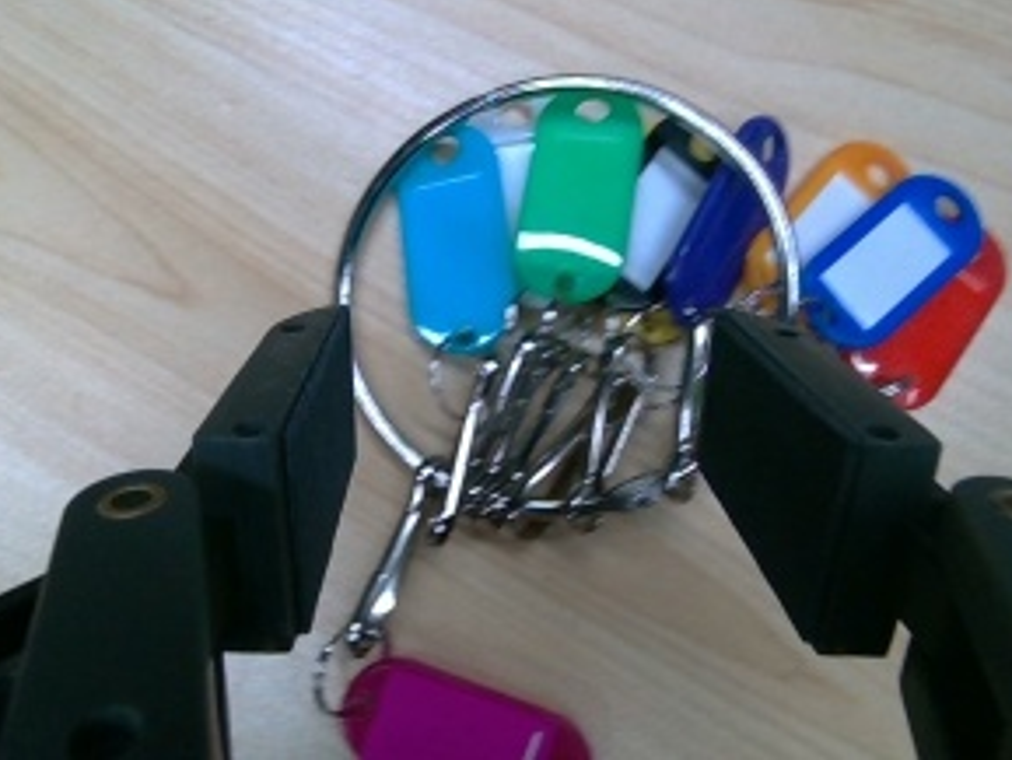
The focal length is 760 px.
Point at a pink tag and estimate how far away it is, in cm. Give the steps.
Position in the image: (421, 716)
Opposite edges: (344, 709), (541, 709)
Size in the image = 541 − 344 = 197 px
Physical size ≈ 3.6 cm
Depth = focal length × physical size / size in the image = 760 × 3.6 / 197 = 13.9 cm
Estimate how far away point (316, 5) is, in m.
0.17
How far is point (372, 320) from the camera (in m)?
0.15
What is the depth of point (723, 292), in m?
0.15
